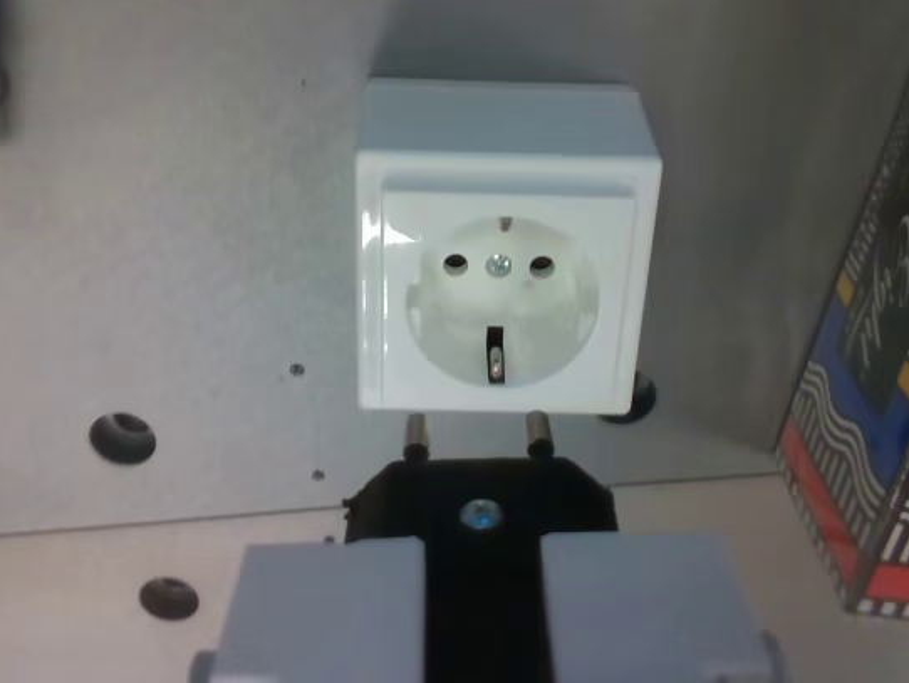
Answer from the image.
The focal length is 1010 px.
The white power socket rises 5.1 cm from the work surface.
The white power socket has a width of 5.8 cm.
